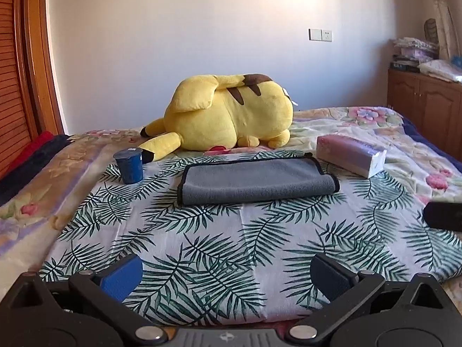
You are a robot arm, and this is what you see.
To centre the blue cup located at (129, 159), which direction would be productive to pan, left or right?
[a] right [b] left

b

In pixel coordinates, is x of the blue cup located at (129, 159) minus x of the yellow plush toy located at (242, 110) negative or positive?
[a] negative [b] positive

a

